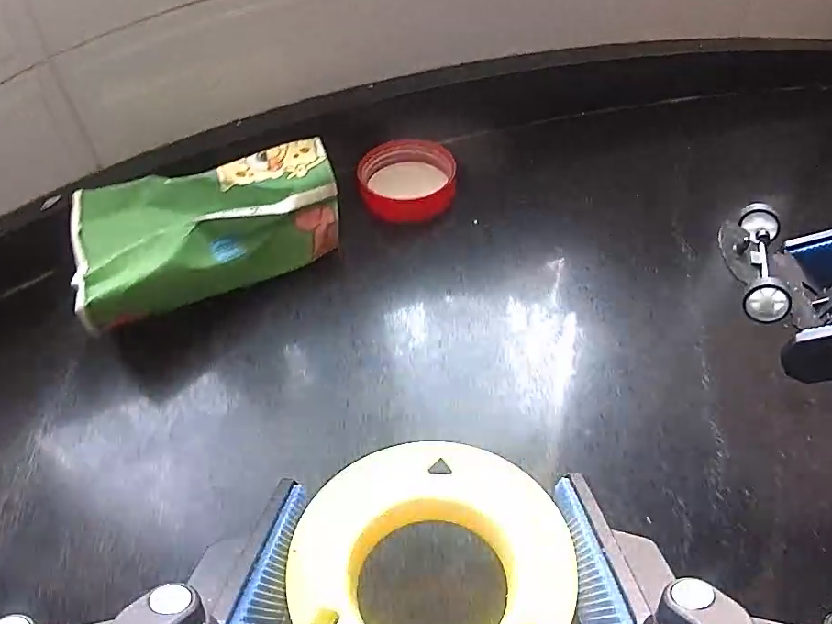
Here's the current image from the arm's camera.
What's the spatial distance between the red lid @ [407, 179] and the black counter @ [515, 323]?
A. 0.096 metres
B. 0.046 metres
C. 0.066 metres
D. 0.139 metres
A
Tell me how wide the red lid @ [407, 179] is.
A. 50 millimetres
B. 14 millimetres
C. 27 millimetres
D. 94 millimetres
A
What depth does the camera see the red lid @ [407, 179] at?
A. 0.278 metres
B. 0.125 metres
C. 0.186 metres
A
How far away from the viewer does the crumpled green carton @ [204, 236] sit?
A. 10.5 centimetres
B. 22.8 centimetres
B
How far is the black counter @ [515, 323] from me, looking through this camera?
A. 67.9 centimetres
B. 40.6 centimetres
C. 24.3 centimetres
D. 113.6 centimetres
C
